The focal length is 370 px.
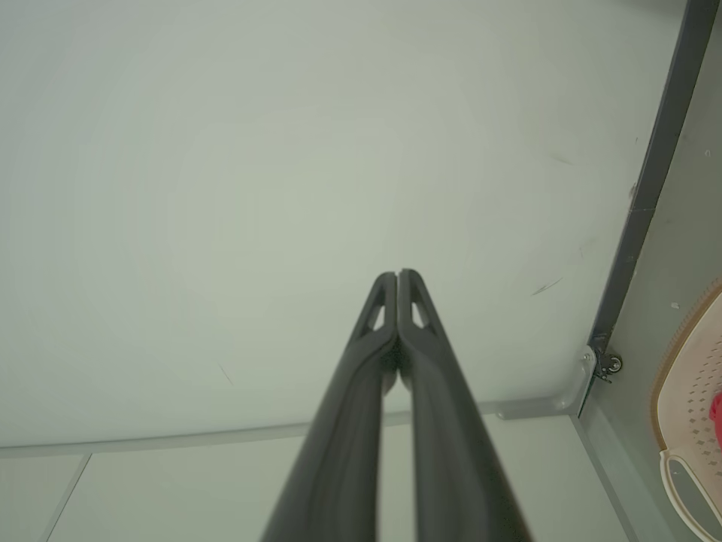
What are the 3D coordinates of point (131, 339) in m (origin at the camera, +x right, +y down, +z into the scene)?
(-0.368, 0.111, 0.606)

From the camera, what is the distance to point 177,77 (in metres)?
0.49

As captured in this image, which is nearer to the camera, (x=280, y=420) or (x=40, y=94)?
(x=40, y=94)

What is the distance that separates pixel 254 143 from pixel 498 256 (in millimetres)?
407

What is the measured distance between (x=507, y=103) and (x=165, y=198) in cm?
49.2

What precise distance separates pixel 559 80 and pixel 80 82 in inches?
24.37

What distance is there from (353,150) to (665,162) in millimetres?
474

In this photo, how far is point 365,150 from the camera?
0.54m

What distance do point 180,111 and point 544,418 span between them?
2.735 ft

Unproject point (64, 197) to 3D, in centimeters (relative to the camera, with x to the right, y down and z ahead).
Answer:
(-39.9, -9.8, 51.9)

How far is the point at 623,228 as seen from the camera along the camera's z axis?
0.60 metres

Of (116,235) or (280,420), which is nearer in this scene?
(116,235)

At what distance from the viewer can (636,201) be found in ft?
1.91

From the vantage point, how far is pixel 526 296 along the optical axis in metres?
0.64

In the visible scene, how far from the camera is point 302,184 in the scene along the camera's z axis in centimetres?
54.8

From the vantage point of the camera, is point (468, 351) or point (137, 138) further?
point (468, 351)

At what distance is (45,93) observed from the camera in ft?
1.55

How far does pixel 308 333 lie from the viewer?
64.2cm

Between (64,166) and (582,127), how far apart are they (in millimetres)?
718

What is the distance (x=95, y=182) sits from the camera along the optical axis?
1.689 ft

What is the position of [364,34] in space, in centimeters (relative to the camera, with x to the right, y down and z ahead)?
(0.5, -29.8, 48.7)
